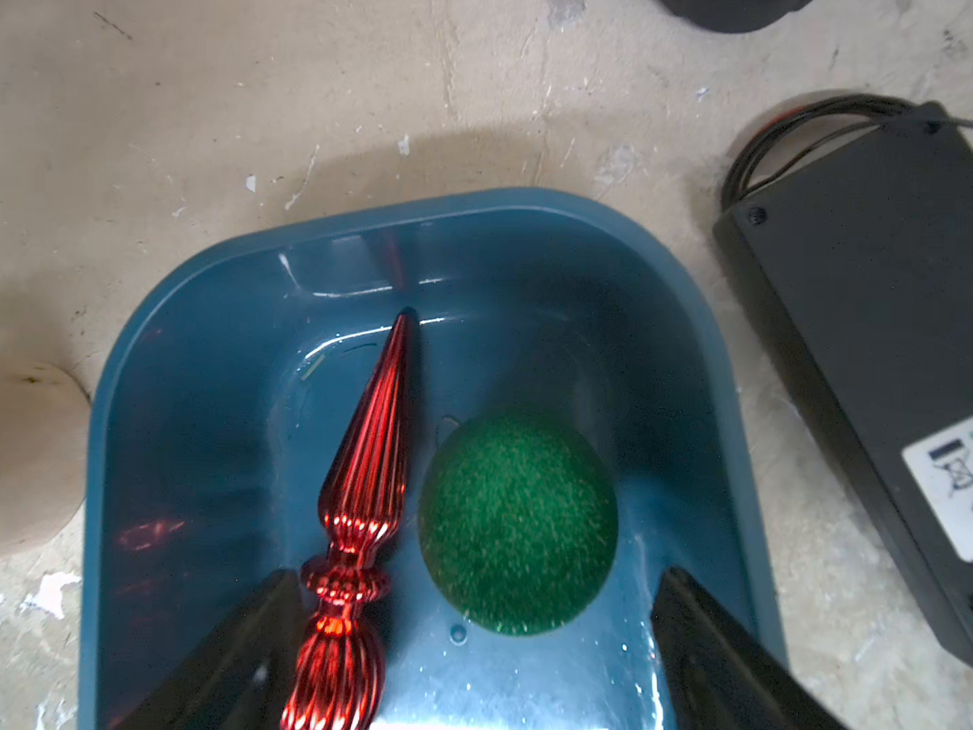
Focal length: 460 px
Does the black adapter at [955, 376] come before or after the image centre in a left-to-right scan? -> after
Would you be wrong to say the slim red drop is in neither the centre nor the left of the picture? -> yes
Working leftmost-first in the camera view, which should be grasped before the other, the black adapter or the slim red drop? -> the slim red drop
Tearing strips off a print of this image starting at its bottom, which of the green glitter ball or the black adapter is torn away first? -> the green glitter ball
